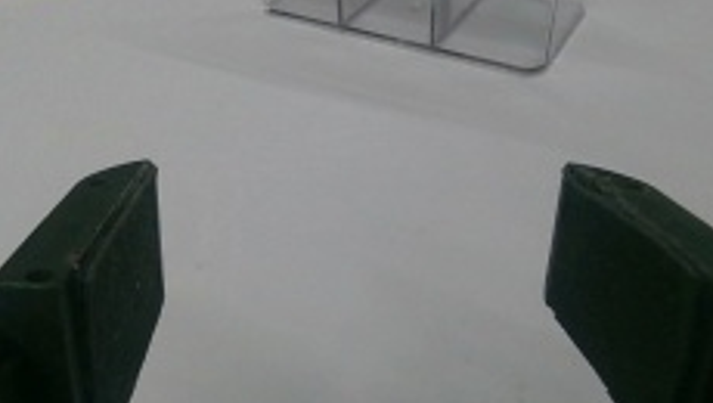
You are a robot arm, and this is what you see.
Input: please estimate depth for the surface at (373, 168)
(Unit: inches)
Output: 8.6 inches.
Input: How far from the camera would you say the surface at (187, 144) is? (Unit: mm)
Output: 233 millimeters.
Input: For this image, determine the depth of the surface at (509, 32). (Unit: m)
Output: 0.242 meters.
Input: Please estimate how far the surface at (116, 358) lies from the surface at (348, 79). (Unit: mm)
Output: 191 millimeters.
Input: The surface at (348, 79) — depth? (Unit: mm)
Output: 257 millimeters.
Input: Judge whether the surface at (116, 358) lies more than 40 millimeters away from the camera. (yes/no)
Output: Yes.
